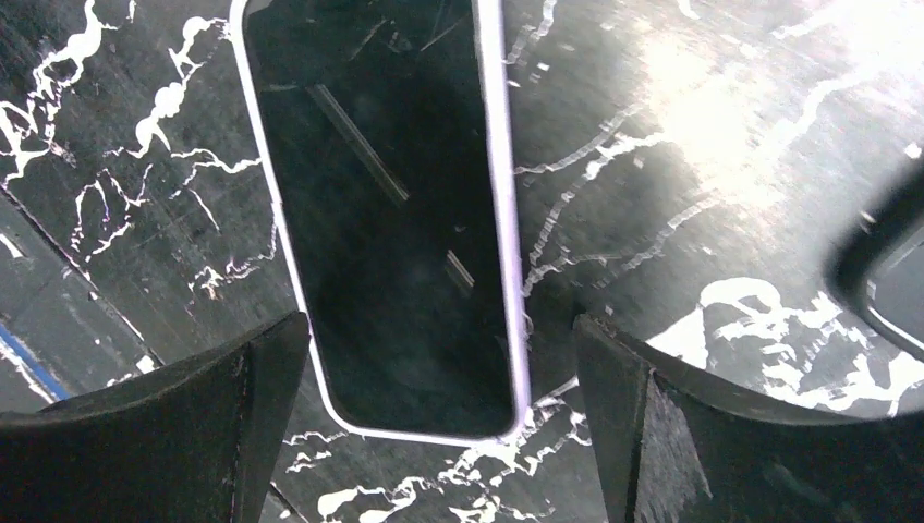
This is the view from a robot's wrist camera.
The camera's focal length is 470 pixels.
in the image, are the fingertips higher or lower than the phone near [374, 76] Lower
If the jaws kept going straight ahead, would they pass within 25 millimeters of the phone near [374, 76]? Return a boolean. False
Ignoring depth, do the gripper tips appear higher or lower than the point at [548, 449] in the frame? Higher
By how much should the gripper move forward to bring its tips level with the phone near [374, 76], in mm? 46
